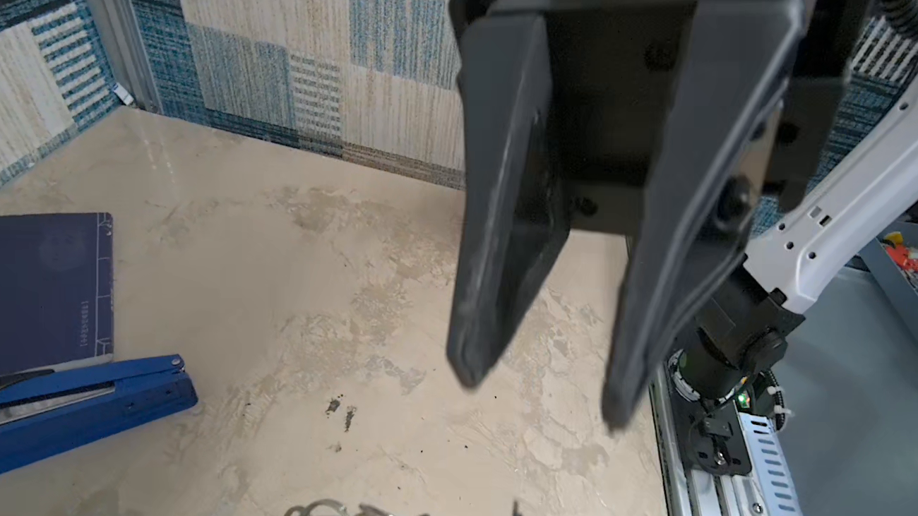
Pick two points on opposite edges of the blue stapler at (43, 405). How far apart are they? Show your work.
True size ≈ 6.2 cm
Opposite edges: (31, 371), (59, 452)
Apparent size = √((59 - 31)² + (452 - 371)²) = 86 px
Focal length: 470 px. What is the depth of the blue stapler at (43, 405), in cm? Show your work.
Depth = focal length · true size / apparent size = 470 · 6.2 / 86 = 33.9 cm
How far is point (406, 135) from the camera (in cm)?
70.3
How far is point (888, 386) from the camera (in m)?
0.598
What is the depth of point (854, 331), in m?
0.656
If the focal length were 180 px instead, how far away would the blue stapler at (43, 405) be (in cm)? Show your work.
Depth = focal length · true size / apparent size = 180 · 6.2 / 86 = 13.0 cm
